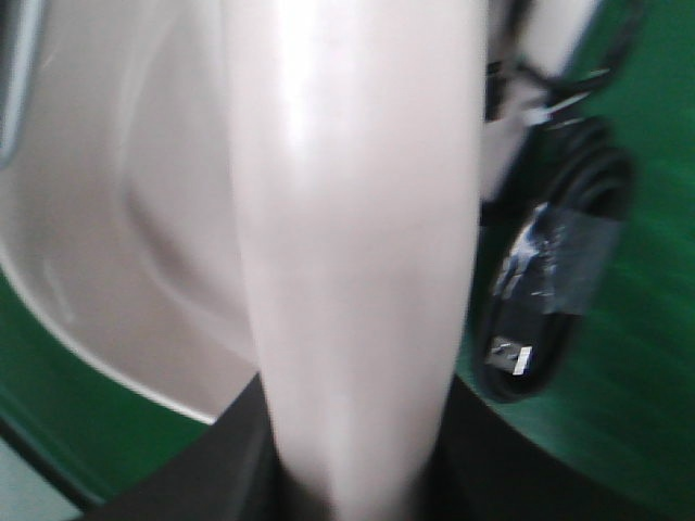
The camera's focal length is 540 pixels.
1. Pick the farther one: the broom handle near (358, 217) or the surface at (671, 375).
the surface at (671, 375)
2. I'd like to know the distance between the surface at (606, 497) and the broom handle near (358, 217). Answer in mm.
~44 millimeters
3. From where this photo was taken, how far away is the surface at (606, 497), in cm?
~6.1 centimeters
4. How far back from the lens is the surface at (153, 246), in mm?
~232 millimeters
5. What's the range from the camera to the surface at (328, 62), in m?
~0.068 meters
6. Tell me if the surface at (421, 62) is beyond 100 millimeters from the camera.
no
